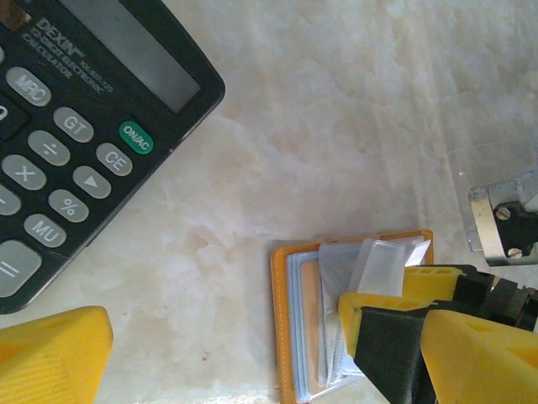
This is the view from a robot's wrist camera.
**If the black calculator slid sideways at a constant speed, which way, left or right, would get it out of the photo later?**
Right

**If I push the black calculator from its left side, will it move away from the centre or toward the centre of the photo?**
Toward the centre

